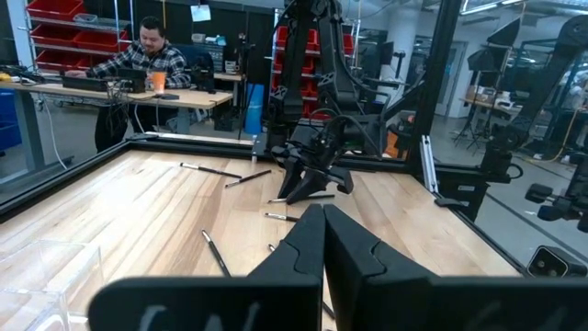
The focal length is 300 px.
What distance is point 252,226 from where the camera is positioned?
18.18 inches

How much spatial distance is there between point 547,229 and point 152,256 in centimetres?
314.2

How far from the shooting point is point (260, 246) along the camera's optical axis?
1.360ft

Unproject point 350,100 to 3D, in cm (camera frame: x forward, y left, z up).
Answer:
(56.1, -10.2, 12.7)

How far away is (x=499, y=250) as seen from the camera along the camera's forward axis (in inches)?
18.67

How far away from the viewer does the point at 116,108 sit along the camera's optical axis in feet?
6.28

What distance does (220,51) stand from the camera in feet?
12.48

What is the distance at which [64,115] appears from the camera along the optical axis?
3.54 meters

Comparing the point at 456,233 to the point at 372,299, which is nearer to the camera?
the point at 372,299

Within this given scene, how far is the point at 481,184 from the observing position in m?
0.80

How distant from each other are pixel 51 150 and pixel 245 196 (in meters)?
2.88

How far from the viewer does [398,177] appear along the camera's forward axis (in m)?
0.75

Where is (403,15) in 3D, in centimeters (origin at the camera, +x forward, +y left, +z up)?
(396.7, -144.1, 205.2)

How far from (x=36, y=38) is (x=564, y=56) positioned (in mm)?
5012

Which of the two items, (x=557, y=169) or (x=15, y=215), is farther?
(x=557, y=169)

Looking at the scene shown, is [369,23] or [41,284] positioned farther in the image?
[369,23]

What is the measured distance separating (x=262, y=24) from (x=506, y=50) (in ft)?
10.04
